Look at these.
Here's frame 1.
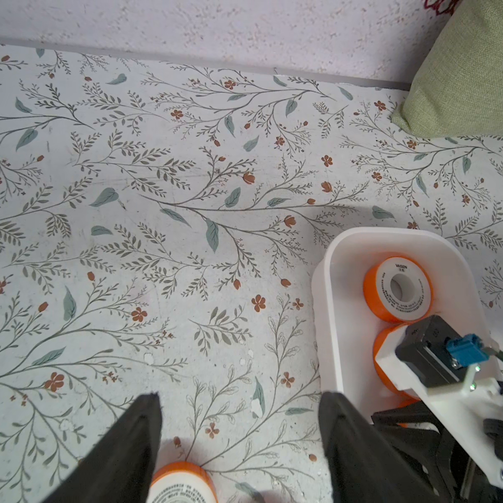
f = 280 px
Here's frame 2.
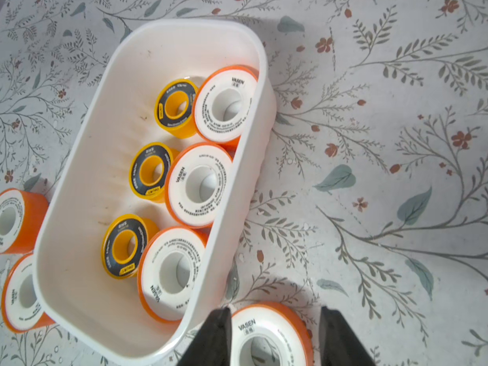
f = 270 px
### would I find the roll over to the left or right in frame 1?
Right.

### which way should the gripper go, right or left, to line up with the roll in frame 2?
Left.

